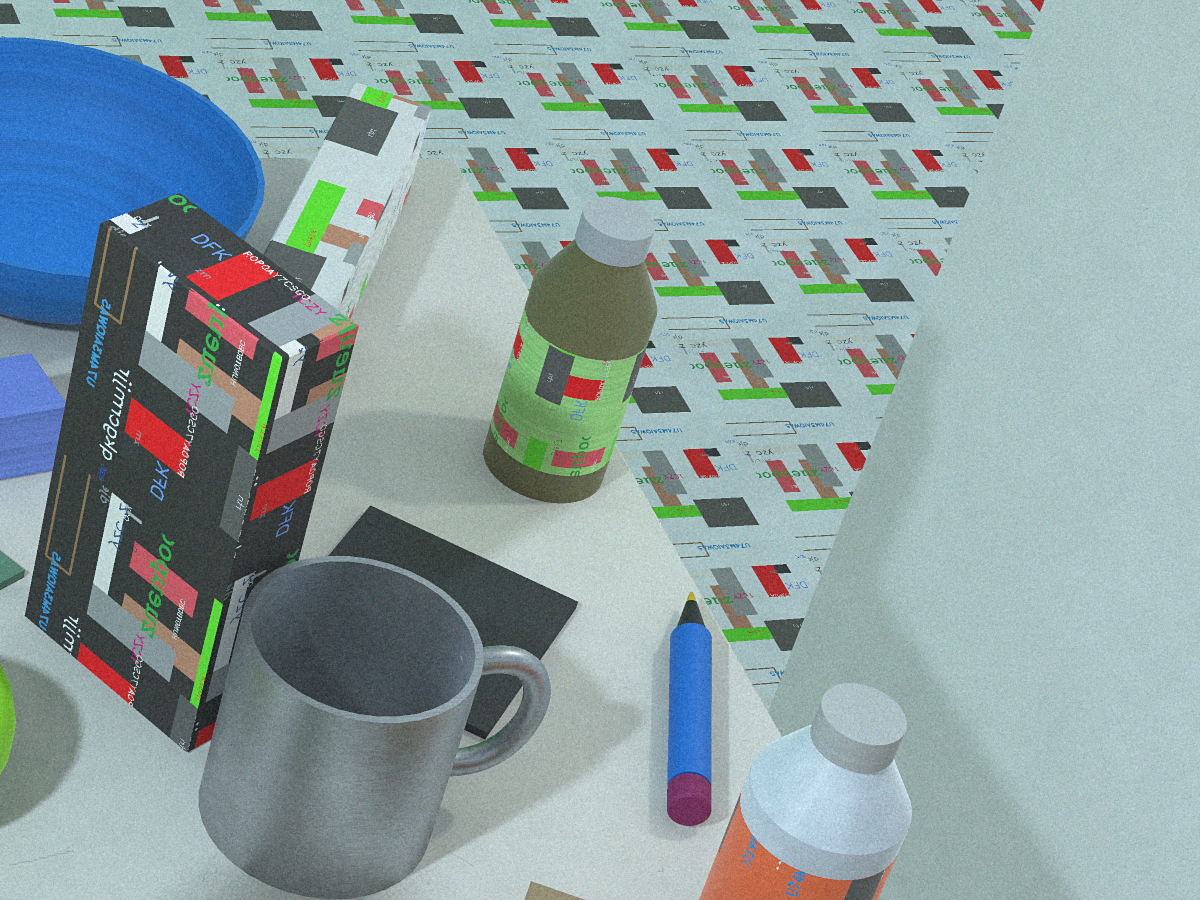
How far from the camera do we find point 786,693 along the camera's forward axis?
185.6 cm

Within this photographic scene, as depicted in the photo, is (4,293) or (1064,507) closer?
(4,293)

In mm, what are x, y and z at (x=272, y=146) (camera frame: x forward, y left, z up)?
(2922, 305, 283)

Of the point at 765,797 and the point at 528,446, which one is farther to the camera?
the point at 528,446

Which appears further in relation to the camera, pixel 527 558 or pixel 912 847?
pixel 912 847

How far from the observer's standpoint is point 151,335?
3.501 ft

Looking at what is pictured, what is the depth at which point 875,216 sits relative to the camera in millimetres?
3100

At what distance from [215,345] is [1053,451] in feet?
2.150

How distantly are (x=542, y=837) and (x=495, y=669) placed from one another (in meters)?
0.079

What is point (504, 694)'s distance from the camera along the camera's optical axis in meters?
1.199

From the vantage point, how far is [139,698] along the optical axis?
1.141 m

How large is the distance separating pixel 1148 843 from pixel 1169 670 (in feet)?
0.291

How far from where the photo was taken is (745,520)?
2653mm

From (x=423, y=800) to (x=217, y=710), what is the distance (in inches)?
3.72

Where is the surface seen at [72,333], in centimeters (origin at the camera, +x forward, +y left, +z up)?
(131.4, 22.1, 4.9)

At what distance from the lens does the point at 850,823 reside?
41.44 inches

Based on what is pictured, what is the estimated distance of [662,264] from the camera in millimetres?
2933
